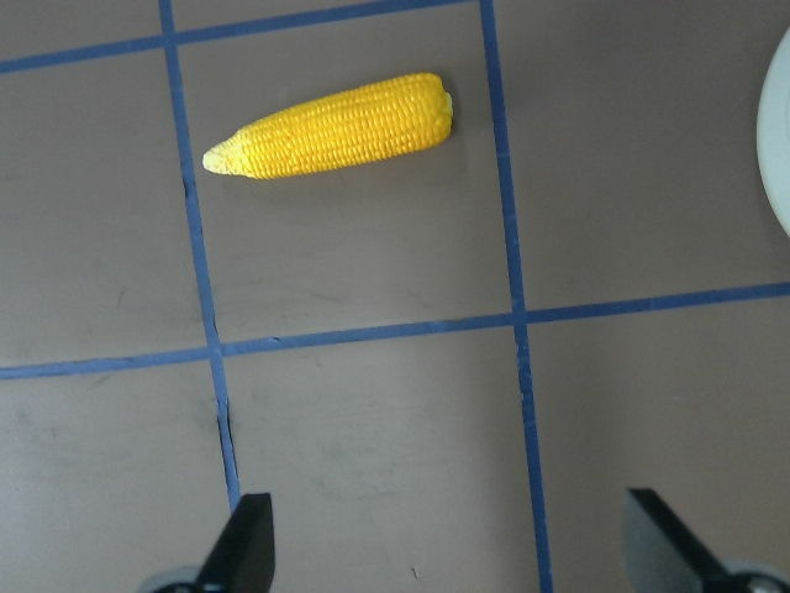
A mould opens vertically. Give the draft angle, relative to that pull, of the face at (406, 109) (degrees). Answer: 88
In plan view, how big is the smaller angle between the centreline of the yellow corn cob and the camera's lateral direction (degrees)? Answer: 12
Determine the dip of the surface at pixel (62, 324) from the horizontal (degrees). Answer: 0
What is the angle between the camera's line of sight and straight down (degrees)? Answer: 7
